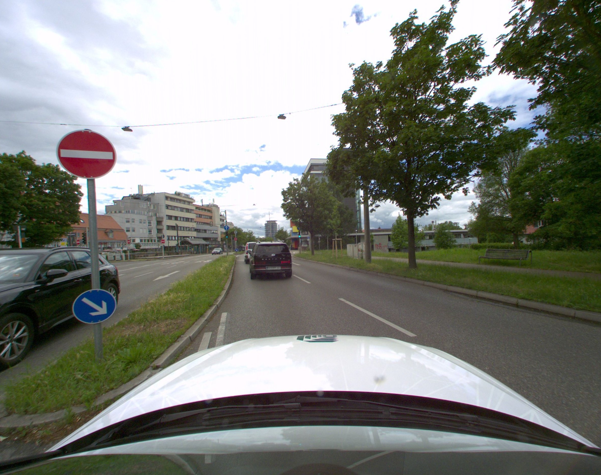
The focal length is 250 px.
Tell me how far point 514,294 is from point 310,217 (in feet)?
66.6

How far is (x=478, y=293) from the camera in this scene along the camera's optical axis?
640 centimetres

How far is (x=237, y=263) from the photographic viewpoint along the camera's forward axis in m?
21.1

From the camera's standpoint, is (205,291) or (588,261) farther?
(588,261)

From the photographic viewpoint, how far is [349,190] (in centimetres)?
1384

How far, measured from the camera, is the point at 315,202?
2540 centimetres

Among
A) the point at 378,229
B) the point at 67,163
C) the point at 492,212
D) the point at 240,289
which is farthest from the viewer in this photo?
the point at 378,229

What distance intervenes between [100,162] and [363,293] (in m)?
6.49

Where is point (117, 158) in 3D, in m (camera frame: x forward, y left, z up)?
(3.35, 2.36, 1.00)

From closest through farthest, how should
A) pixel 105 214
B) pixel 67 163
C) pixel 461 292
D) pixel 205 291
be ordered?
pixel 67 163, pixel 461 292, pixel 205 291, pixel 105 214

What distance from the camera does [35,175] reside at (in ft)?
85.8

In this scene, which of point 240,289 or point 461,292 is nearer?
point 461,292

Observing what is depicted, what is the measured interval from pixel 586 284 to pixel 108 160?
9574mm

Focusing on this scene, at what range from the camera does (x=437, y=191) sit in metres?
10.7

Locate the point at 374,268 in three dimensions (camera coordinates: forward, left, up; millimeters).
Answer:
(12332, -3785, -1582)

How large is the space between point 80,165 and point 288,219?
26.3 metres

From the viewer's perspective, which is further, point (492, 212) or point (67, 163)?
point (492, 212)

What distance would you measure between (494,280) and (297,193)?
2145 cm

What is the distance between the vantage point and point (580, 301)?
464 cm

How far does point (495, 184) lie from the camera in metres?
36.0

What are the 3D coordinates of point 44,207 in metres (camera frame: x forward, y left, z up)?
(25.83, 25.19, 2.88)

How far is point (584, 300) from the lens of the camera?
15.7 feet

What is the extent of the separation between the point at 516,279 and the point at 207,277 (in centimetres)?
1028
